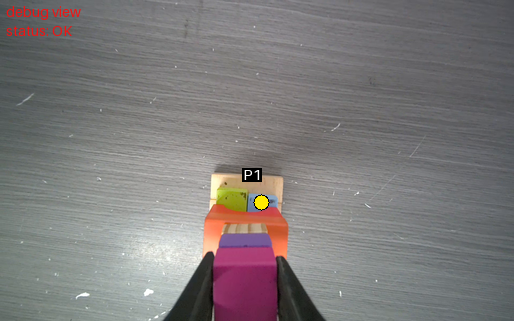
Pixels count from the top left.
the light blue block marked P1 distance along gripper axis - 7 centimetres
